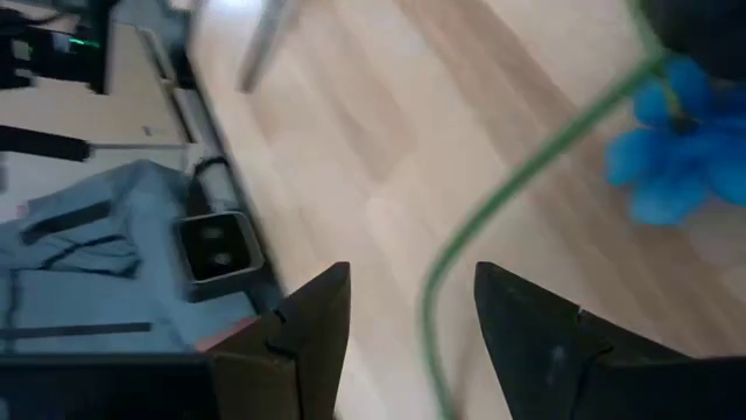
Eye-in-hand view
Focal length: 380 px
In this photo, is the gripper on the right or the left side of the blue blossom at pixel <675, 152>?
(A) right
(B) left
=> B
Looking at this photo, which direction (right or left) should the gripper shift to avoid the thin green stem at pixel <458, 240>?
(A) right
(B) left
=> B
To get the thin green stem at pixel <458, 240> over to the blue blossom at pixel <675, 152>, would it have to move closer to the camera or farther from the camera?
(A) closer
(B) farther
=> A
